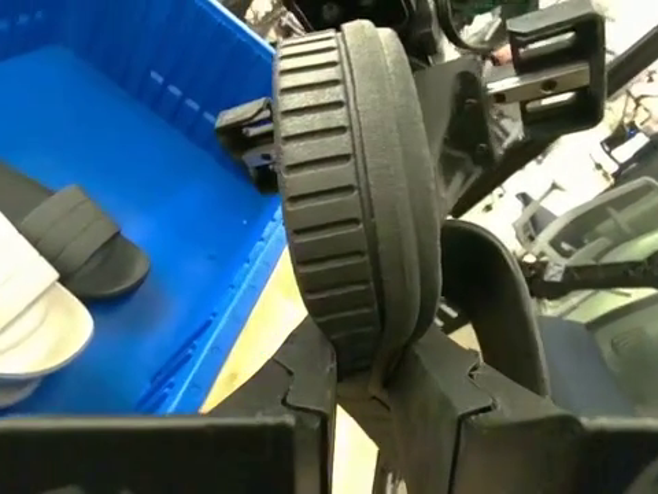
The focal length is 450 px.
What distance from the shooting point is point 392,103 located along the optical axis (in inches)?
3.15

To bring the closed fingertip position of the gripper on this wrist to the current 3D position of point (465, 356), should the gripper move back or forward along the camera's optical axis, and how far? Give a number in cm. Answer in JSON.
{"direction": "back", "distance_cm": 3.2}

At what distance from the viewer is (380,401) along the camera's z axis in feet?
0.329

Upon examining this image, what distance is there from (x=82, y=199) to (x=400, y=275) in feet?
1.567

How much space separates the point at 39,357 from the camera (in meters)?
0.354

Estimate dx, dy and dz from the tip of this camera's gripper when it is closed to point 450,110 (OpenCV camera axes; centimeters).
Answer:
(4.5, -8.2, 9.4)

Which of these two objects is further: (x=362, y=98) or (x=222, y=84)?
(x=222, y=84)

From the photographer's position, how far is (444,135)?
0.211 meters

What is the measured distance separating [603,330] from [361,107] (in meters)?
2.506

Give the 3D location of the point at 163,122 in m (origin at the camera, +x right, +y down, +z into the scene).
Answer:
(-0.258, -0.194, 0.694)

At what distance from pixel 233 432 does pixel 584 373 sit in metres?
2.289

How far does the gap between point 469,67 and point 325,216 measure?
15.3cm

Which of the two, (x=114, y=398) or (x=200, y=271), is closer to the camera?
(x=114, y=398)

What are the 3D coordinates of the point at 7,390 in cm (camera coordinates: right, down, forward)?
(-26.4, 11.8, 36.0)

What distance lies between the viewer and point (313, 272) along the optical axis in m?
0.077

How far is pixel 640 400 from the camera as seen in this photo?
1919mm

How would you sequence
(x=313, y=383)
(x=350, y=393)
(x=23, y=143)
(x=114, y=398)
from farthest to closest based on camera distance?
(x=23, y=143), (x=114, y=398), (x=350, y=393), (x=313, y=383)

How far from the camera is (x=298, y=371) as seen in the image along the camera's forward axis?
7.1cm

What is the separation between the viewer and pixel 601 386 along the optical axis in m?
1.962

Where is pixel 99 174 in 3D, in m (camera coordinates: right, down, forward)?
(-0.298, -0.093, 0.575)

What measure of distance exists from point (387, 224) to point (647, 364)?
7.892 ft

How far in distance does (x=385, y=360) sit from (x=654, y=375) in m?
2.368

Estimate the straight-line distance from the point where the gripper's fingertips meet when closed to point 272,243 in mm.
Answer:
300

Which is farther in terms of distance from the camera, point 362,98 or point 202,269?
point 202,269

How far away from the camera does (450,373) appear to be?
0.070m

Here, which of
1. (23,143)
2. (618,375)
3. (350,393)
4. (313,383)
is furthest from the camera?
(618,375)

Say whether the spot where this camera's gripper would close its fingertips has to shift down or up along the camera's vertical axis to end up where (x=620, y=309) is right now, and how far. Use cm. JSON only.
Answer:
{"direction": "down", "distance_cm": 28.3}
